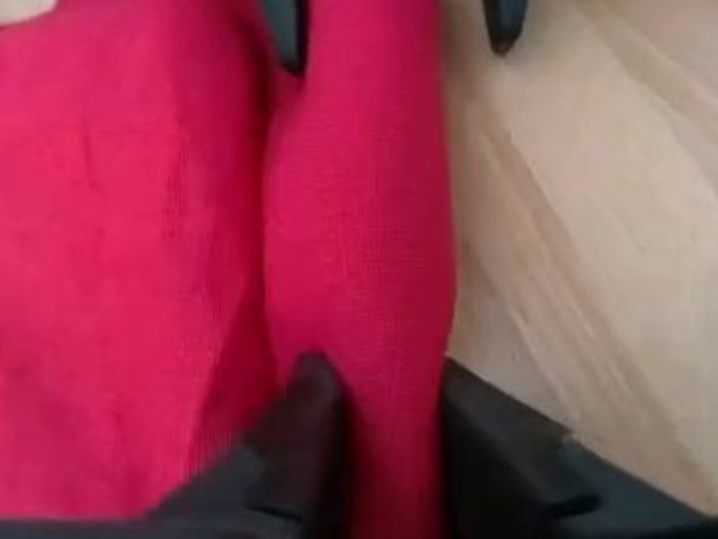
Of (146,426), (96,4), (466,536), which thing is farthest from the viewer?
(96,4)

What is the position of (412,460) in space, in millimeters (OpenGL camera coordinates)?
(7, -27, -91)

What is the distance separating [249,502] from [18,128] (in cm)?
13.0

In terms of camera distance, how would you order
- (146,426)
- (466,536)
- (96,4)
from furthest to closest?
(96,4) > (146,426) > (466,536)

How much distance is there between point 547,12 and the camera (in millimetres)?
137

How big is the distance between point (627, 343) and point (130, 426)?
0.311 feet

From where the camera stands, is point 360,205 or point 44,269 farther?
point 44,269

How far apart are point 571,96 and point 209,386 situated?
0.090 metres

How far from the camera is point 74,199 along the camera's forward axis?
0.143 m

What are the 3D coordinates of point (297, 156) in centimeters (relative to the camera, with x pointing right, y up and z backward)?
(-1.2, 2.1, -12.0)

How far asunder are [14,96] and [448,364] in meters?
0.126

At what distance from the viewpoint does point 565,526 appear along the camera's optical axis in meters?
0.058

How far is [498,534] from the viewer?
74 millimetres

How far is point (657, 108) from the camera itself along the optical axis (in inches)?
4.84

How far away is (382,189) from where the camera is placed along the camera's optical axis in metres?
0.106

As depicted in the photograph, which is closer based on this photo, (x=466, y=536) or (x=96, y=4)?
(x=466, y=536)

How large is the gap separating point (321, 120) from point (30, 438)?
0.294 ft

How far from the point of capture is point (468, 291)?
0.394ft

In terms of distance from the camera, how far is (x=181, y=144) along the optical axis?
0.132 m

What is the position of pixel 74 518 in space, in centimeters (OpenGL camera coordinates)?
(-5.9, -5.1, -12.8)

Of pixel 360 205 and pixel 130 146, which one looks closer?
pixel 360 205

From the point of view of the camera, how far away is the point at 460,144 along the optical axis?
0.131m

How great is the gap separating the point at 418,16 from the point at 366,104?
0.022 m
